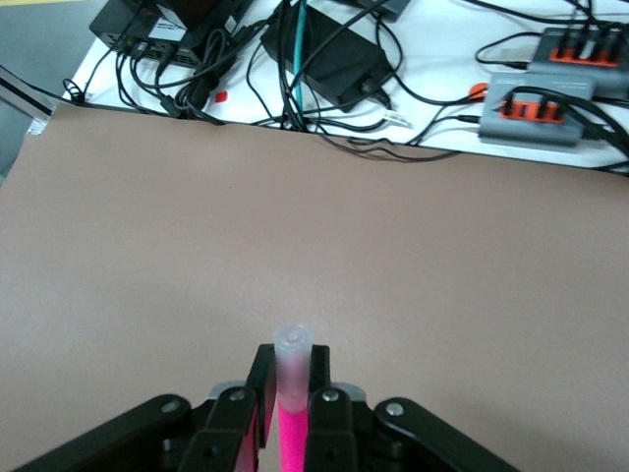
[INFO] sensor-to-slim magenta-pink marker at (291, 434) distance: 16.8 cm.
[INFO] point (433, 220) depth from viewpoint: 39.2 cm.
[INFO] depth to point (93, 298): 50.2 cm.
